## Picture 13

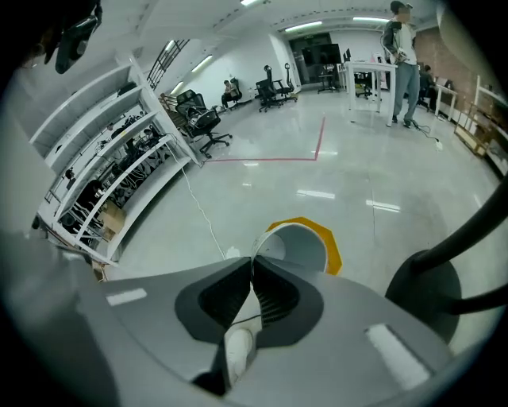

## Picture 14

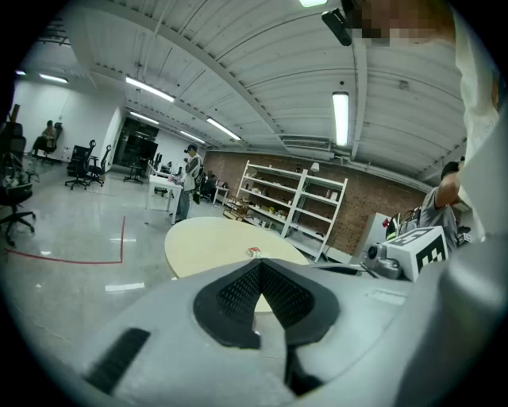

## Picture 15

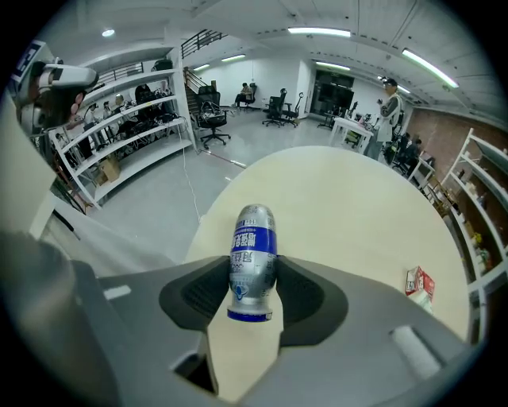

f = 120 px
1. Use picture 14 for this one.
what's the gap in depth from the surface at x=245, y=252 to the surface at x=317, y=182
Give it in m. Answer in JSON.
{"value_m": 2.26}
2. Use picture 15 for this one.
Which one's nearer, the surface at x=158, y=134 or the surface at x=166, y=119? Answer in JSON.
{"value": "surface at x=166, y=119"}
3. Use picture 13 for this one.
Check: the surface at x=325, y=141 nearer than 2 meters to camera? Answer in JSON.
{"value": true}
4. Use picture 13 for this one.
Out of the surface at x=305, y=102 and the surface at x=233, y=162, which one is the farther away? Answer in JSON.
{"value": "surface at x=305, y=102"}
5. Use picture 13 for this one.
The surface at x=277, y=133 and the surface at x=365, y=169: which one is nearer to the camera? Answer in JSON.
{"value": "surface at x=365, y=169"}
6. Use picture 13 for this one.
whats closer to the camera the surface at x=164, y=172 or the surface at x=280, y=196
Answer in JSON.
{"value": "surface at x=280, y=196"}
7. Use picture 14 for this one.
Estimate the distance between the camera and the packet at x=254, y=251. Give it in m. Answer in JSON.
{"value_m": 0.72}
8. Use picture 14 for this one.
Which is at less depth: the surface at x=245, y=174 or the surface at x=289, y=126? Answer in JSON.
{"value": "surface at x=289, y=126"}
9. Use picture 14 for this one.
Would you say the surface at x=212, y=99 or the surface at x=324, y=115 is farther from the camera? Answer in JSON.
{"value": "surface at x=212, y=99"}
